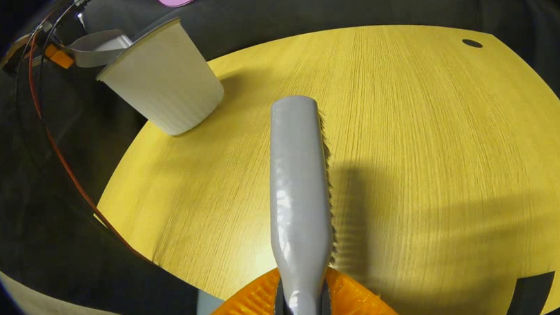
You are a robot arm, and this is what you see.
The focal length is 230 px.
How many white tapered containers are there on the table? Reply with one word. One
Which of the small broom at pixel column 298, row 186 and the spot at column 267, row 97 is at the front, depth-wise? small broom at pixel column 298, row 186
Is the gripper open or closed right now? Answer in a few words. Closed around a grey object
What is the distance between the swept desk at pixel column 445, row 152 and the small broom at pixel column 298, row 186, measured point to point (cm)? 15.8
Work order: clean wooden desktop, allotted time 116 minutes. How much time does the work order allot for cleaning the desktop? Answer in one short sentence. The work order allots 116 minutes.
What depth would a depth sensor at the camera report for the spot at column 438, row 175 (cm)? 16.3
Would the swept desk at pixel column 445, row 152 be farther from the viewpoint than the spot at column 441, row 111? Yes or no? no
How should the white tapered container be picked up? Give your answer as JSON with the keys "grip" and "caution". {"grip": "hold it gently by the sides or rim", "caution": "avoid squeezing hard and keep it upright in case something is inside"}
